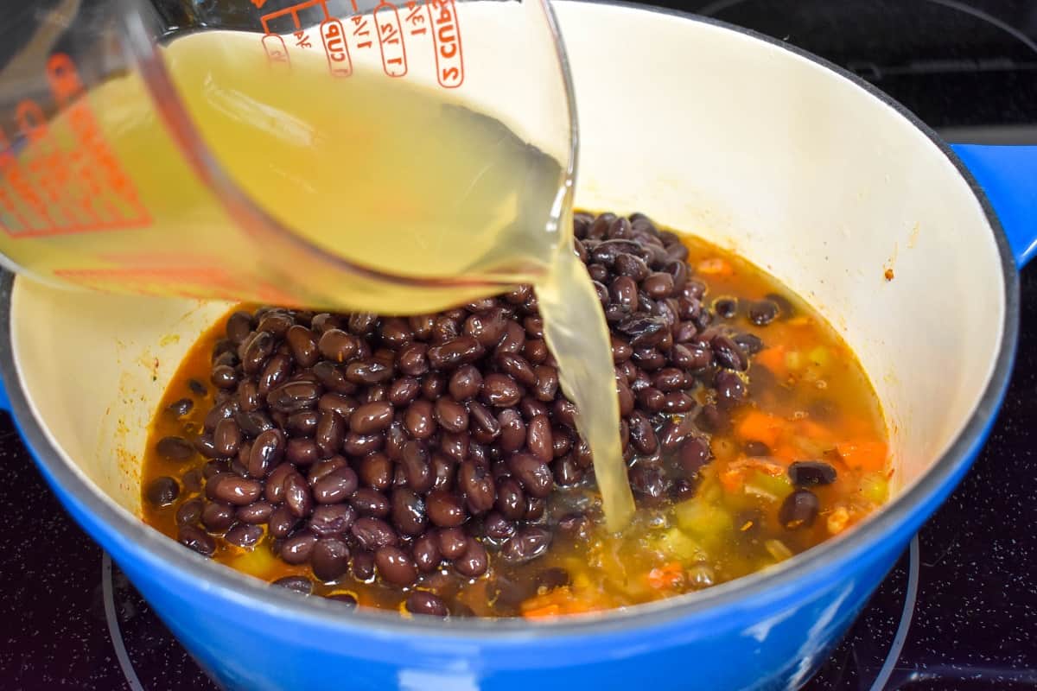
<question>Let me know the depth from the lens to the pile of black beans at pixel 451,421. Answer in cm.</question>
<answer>36.2 centimeters.</answer>
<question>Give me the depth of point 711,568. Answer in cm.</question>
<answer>35.8 centimeters.</answer>
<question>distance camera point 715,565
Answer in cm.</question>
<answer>35.9 centimeters.</answer>
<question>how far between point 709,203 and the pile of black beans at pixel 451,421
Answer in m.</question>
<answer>0.132 meters.</answer>
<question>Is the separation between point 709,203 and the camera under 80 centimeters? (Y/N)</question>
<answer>Y.</answer>
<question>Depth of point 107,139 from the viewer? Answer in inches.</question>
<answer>11.1 inches.</answer>
